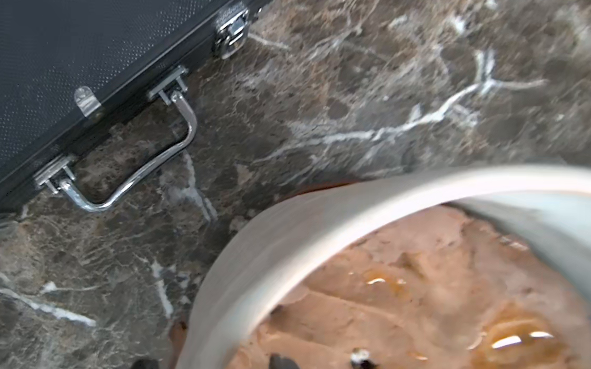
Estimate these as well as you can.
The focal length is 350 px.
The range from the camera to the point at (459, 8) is 0.30 meters.
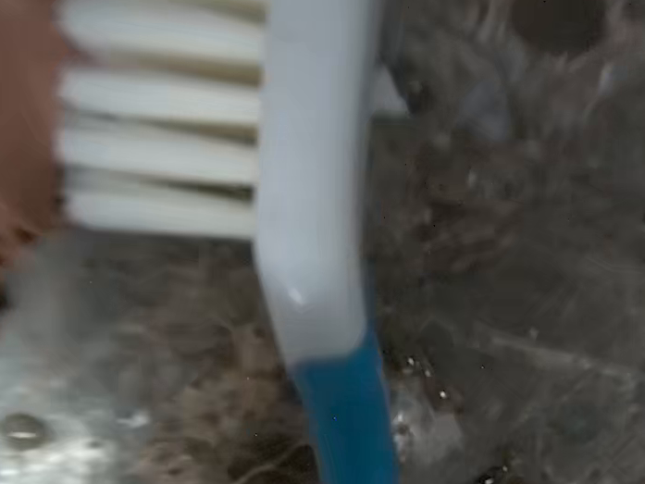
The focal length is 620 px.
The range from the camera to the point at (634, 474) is 0.11 meters.
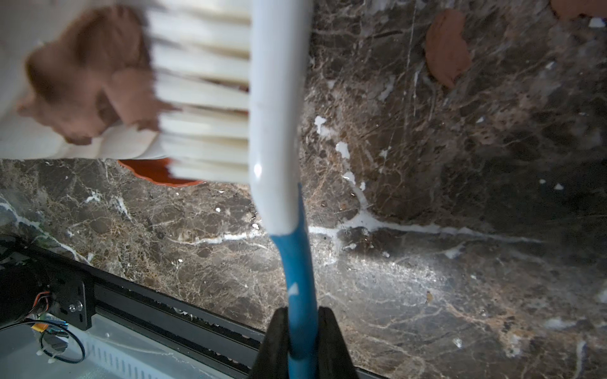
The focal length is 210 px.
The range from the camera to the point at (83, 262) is 0.26 meters.
